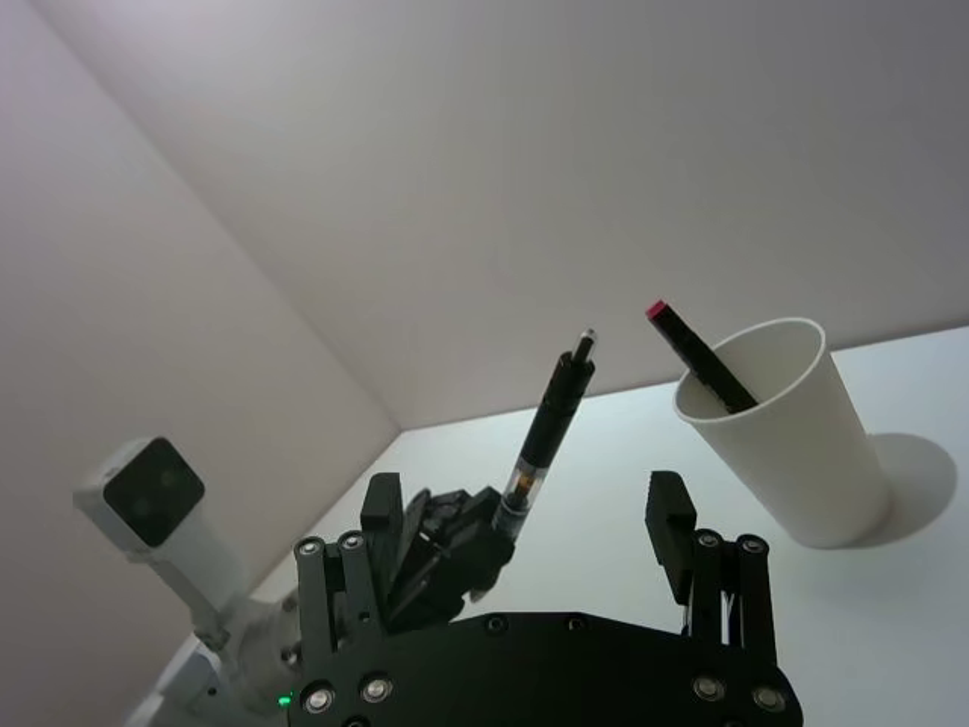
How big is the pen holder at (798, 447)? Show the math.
Physical size ≈ 12.9 cm
Edges: (722, 341), (884, 515)
Size in the image = √((884 − 722)² + (515 − 341)²) = 238 px
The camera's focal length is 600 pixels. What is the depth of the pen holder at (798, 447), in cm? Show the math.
Distance = focal length × physical size ÷ size in the image = 600 × 12.9 ÷ 238 = 32.5 cm
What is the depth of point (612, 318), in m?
0.61
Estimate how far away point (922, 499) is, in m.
0.33
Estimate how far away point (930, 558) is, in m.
0.30
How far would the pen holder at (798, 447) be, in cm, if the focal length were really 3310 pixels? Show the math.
Distance = focal length × physical size ÷ size in the image = 3310 × 12.9 ÷ 238 = 179.4 cm
